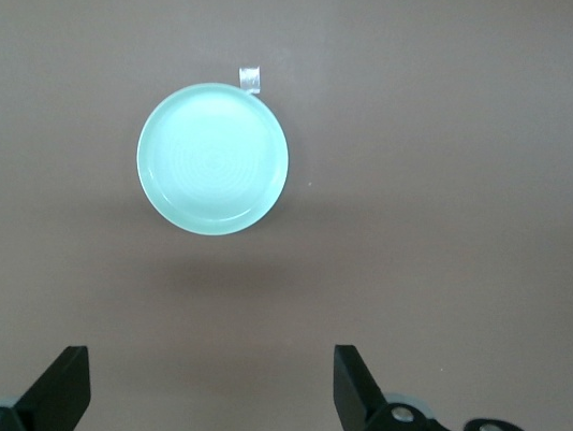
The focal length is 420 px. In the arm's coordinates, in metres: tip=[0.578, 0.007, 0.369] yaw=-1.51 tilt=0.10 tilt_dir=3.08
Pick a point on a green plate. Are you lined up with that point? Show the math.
Green plate: at (212, 158)
Where the gripper would land: (233, 191)
Error right in the picture: about -0.026 m
Error up in the picture: about 0.042 m
Picture right, in the arm's axes = (cos(yaw), sin(yaw)) = (cos(-1.51), sin(-1.51)) = (0.061, -0.998)
Picture up, in the arm's axes = (-sin(yaw), cos(yaw)) = (0.998, 0.061)
Move = error right * picture right + error up * picture up = -0.026 * (0.061, -0.998) + 0.042 * (0.998, 0.061) = (0.040, 0.029) m
Goal = tip + move = (0.578, 0.007) + (0.040, 0.029) = (0.618, 0.036) m
Length of the move = sqrt(0.040^2 + 0.029^2) = 0.049 m
Lined up (within 0.02 m)? 0.049 >= 0.02, so no
